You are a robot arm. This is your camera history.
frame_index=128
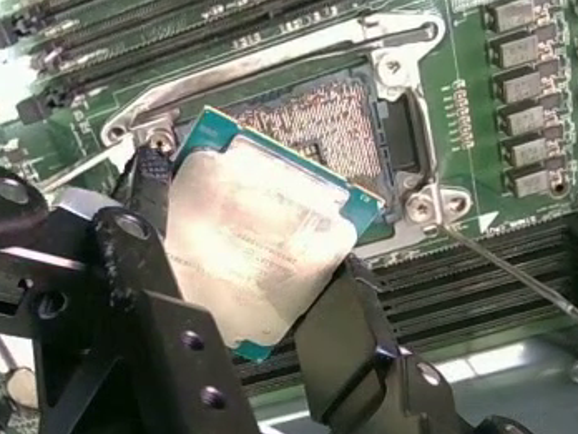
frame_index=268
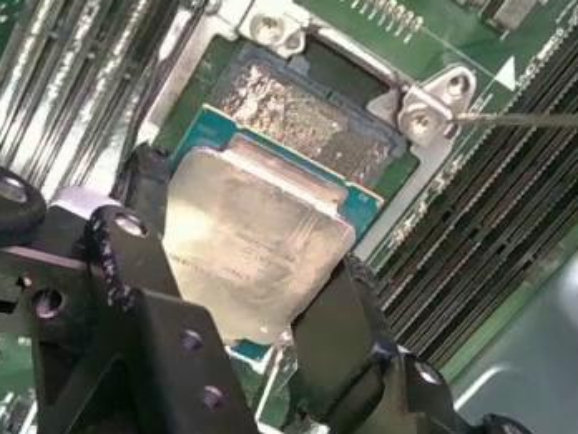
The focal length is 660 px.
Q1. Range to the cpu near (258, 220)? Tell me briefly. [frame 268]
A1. 14.2 cm.

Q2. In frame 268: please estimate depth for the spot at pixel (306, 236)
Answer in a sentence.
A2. That's 14.5 cm.

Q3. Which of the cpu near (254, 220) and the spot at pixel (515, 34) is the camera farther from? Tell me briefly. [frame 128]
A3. The spot at pixel (515, 34), I'd say.

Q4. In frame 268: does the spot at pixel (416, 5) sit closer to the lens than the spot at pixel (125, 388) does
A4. no

